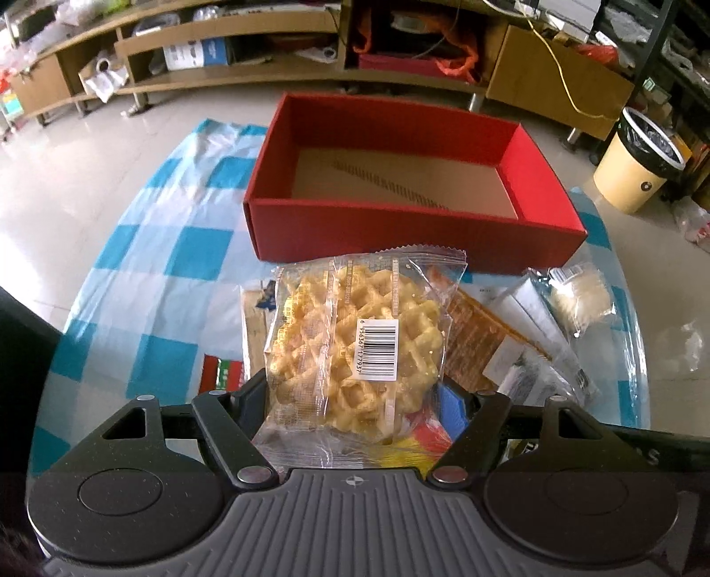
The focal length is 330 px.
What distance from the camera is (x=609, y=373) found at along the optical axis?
9.90 inches

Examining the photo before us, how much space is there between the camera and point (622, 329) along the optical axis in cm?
27.6

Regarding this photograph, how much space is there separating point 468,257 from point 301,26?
73.6 cm

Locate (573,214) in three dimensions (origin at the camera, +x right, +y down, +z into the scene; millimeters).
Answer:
(200, -78, 248)

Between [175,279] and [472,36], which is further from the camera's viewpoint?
[472,36]

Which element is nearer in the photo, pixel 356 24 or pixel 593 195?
pixel 356 24

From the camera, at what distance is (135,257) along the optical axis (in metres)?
0.266

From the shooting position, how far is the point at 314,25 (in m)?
0.586

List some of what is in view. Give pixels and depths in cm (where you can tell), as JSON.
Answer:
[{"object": "clear-wrapped waffle packet", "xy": [355, 342]}, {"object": "bin", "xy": [639, 164]}, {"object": "empty red box", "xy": [400, 178], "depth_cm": 34.4}, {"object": "blue-checked tablecloth", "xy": [147, 284], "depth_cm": 25.3}]

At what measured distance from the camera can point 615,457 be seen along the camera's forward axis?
0.053 meters

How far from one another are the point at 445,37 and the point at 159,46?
802 mm

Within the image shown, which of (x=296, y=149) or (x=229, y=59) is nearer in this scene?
(x=296, y=149)

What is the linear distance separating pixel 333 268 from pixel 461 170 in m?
0.289

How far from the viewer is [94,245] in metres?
0.596

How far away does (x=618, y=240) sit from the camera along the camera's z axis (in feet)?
2.359

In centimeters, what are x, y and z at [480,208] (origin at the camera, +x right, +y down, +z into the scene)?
(13.6, -9.9, 33.2)

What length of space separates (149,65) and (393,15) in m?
0.793

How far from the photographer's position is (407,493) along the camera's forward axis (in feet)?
0.180
